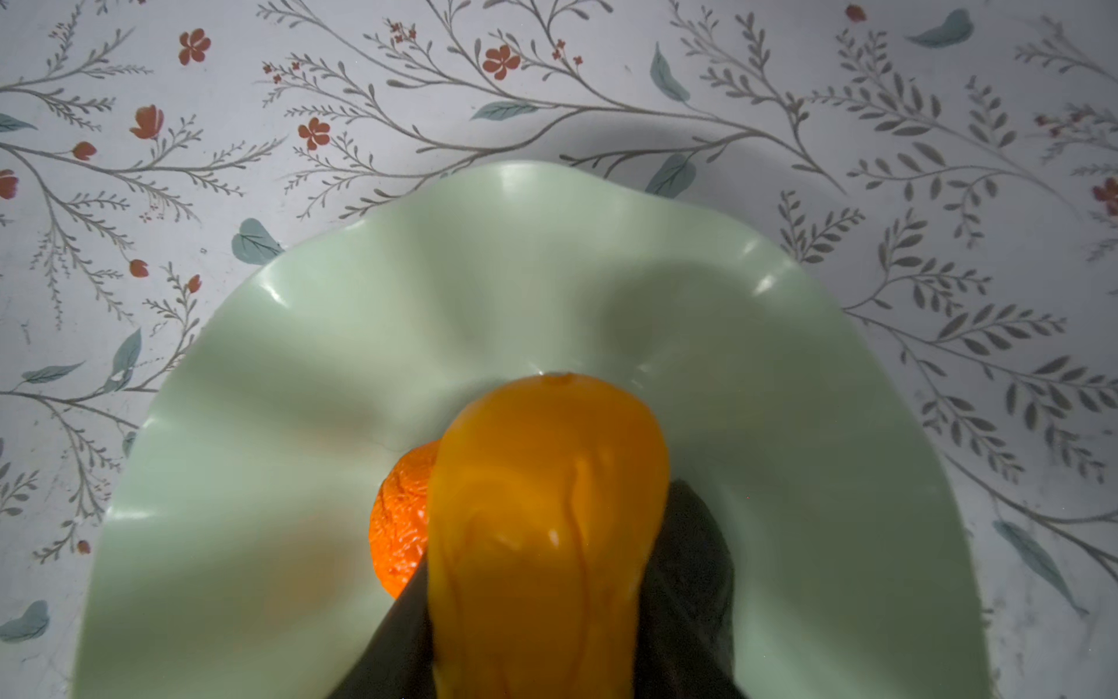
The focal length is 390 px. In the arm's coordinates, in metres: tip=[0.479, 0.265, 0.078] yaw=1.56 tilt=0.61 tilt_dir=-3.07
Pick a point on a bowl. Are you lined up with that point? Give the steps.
Bowl: at (526, 268)
Spot straight below the gripper: (536, 564)
Error right in the image ≈ -0.005 m
Error up in the image ≈ 0.074 m
Image right, in the arm's axes = (cos(yaw), sin(yaw)) = (cos(1.56), sin(1.56)) = (0.011, 1.000)
Image up, in the arm's axes = (-sin(yaw), cos(yaw)) = (-1.000, 0.011)
Move = error right × image right + error up × image up = -0.005 × (0.011, 1.000) + 0.074 × (-1.000, 0.011) = (-0.074, -0.004) m
Goal = tip + move = (0.479, 0.265) + (-0.074, -0.004) = (0.405, 0.261) m
Distance to move = √((-0.074)² + (-0.004)²) = 0.074 m
Lined up (within 0.02 m)? 0.074 ≥ 0.02, so no
